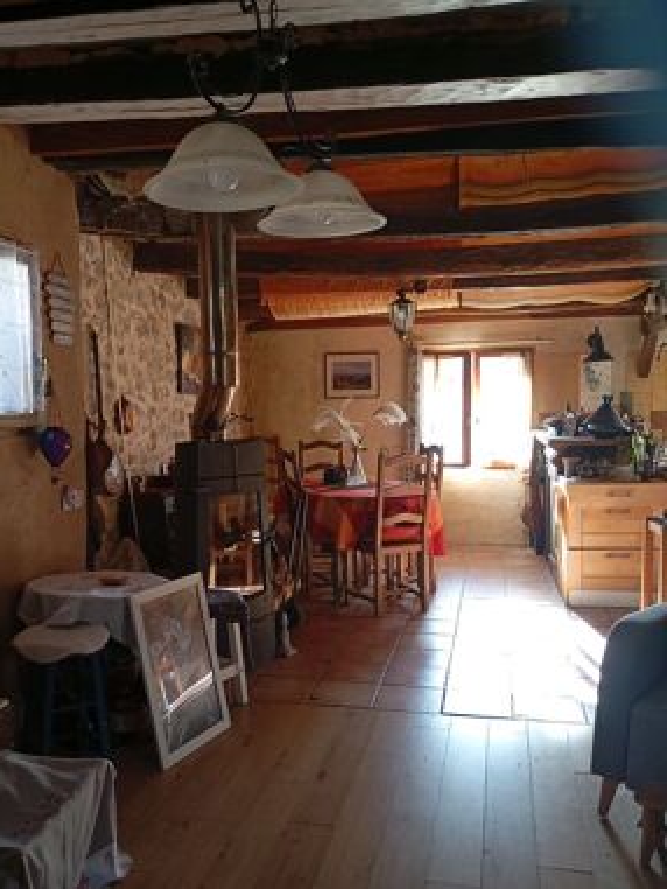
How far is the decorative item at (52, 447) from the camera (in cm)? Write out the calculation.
Edges: (54, 425), (54, 468)
True span ≈ 19.9 cm
Span in the image = 468 - 425 = 43 px
Focal length ≈ 800 px
Distance from the camera = focal length * true span / span in the image = 800 * 19.9 / 43 = 370.2 cm
